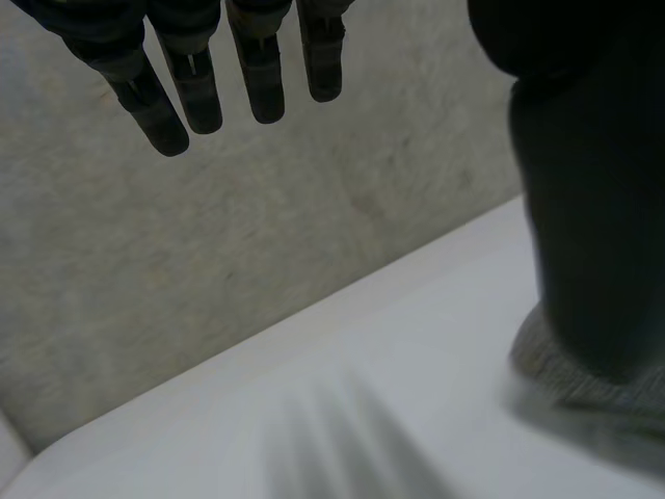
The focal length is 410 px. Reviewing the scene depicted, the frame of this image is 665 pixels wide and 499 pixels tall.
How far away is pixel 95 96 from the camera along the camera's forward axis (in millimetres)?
553

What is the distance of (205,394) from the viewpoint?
1.630 feet

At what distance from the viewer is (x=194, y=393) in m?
0.52

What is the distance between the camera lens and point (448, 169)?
26.97 inches

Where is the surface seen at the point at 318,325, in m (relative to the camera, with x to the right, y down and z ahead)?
(-0.020, 0.098, 0.550)

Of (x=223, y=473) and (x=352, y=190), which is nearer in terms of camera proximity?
(x=223, y=473)

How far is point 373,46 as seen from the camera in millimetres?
636

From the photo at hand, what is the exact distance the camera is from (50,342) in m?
0.57

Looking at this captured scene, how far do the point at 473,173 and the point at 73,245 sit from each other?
2.064ft

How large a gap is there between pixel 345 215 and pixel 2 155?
47.6cm

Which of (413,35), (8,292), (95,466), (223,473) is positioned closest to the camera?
(223,473)

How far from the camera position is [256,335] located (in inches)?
24.71

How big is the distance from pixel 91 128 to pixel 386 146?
1.405 feet

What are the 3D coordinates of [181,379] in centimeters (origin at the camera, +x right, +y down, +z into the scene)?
(-21.9, 18.3, 58.4)

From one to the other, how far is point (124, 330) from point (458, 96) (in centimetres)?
64.1

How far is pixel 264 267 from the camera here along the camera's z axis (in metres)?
0.63

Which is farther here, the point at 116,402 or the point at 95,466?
the point at 116,402
